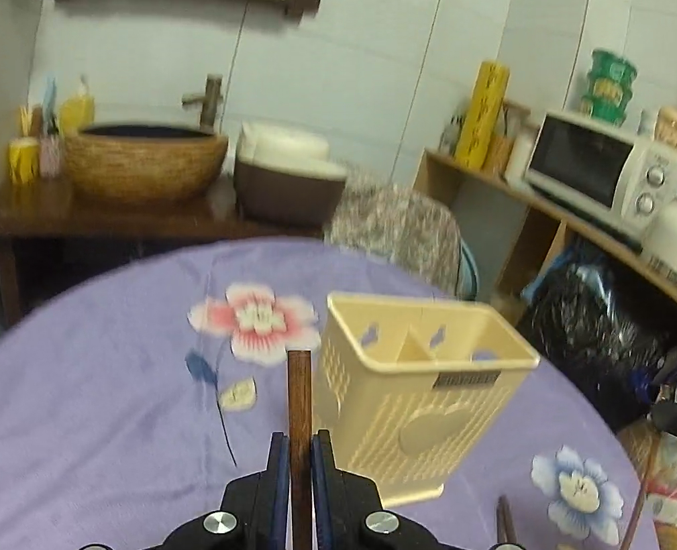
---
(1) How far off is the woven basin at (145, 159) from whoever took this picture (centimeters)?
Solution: 70.3 cm
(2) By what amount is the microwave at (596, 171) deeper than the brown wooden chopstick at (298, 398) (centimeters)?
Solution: 76.1 cm
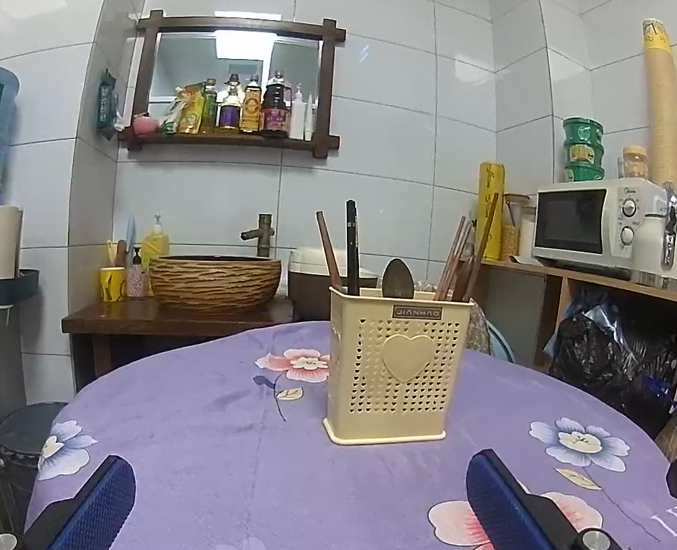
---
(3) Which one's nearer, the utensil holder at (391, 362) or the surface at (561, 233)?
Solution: the utensil holder at (391, 362)
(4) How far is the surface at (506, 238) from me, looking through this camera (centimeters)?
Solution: 141.8 cm
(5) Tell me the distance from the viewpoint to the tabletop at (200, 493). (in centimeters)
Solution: 28.1 cm
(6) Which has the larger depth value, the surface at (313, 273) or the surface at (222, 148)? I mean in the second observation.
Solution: the surface at (222, 148)
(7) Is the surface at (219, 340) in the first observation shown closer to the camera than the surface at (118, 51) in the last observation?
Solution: yes
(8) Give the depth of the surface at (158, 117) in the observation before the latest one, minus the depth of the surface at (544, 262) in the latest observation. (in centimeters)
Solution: -19.5 cm
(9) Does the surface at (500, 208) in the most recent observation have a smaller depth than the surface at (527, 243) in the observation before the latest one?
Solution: no
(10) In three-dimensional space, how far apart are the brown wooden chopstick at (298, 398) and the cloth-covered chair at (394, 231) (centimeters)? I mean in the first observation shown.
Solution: 82.5 cm
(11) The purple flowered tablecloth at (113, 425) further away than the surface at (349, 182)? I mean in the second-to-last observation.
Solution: no
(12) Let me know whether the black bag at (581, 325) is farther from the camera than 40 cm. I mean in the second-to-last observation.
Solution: yes
